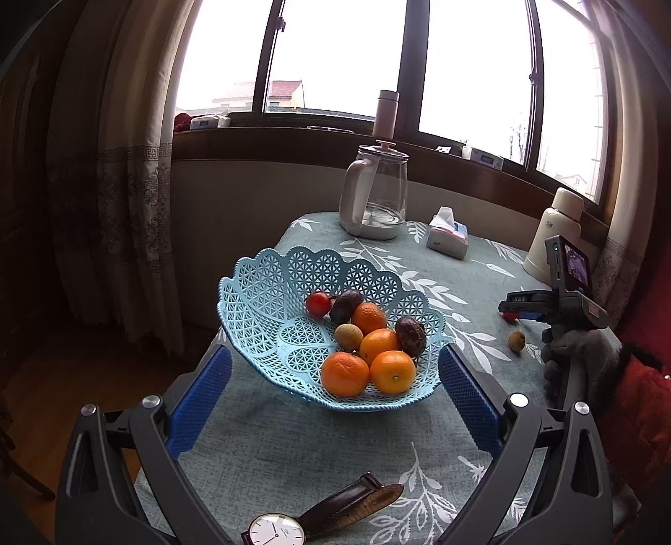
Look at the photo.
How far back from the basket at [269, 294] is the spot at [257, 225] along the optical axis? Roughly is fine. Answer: around 57 cm
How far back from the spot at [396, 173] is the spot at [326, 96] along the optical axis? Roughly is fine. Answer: around 26 cm
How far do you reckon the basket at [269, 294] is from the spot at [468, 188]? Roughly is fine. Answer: around 73 cm
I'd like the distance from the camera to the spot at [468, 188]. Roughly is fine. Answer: around 71 cm
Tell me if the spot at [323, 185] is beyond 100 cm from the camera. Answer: no
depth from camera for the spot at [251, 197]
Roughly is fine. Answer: around 80 cm
